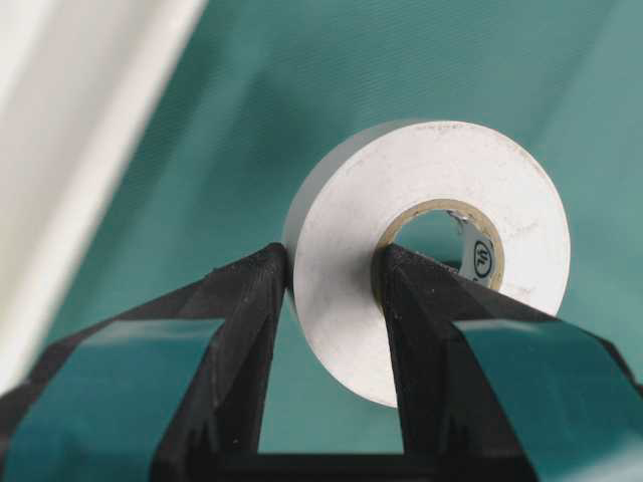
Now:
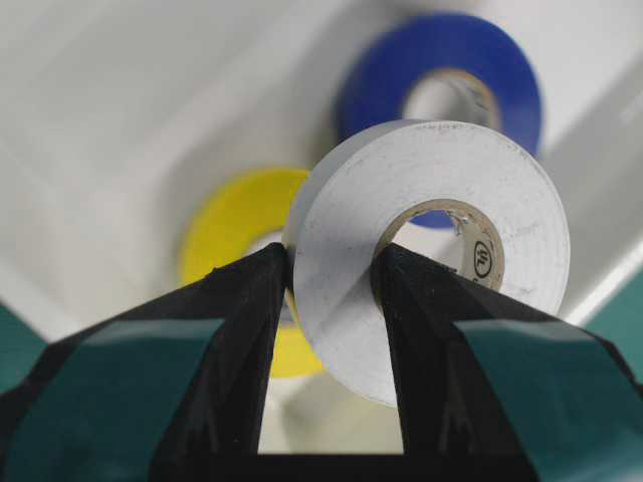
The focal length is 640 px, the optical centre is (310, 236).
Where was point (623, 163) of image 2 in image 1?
[119, 22]
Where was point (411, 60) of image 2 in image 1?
out of view
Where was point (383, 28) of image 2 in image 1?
out of view
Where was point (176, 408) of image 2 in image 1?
on the gripper
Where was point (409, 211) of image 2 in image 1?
moved
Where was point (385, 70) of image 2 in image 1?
out of view
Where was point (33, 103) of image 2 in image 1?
out of view
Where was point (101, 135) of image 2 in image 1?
out of view
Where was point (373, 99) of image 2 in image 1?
out of view
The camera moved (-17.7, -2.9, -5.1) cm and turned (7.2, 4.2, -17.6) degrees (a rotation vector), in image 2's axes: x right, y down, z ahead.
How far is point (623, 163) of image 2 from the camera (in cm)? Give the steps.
Match in image 1: (119, 22)
Lens distortion: small
Corrected for the turn = (119, 22) rotated by (-7.2, -4.2, 17.6) degrees = (137, 50)
Disparity in x = 137 - 623 = -486 px
Pixels from centre = 137 - 310 = -173 px
Depth = (focal length · move right - pixels from centre · move ahead) / disparity = (640 · (-17.7) - (-173) · (-5.1)) / (-486) = (-11328 - 882.3) / (-486) = -12210.3 / (-486) = 25.1 cm
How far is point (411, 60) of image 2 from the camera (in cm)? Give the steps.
Match in image 1: out of view, so can't triangulate
Depth ≈ 21.9 cm
